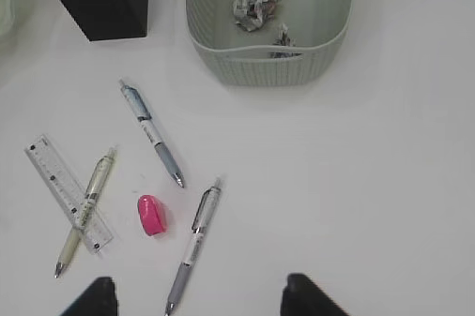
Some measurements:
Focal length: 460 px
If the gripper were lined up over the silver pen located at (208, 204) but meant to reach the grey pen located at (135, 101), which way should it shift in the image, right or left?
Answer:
left
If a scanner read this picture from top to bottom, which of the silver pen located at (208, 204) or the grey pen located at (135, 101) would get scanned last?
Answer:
the silver pen
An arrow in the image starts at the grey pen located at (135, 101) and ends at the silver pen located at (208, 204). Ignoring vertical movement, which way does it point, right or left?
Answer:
right
